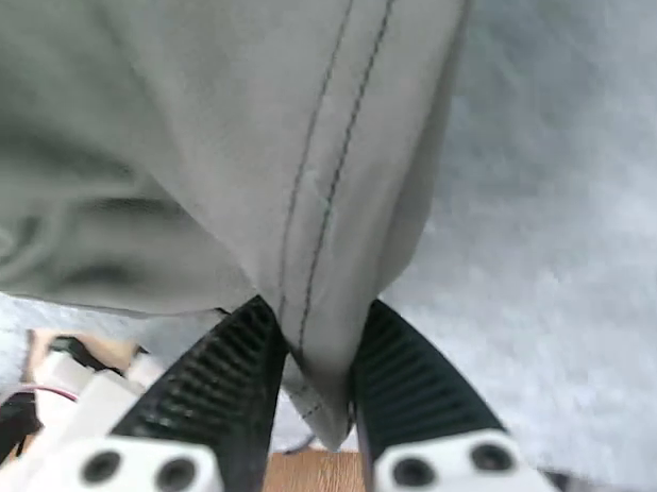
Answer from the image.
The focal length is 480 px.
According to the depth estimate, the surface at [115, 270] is 199 millimeters from the camera.
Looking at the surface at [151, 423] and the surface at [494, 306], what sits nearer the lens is the surface at [151, 423].
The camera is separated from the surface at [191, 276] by 196 millimeters.
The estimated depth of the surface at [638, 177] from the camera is 152 millimeters.
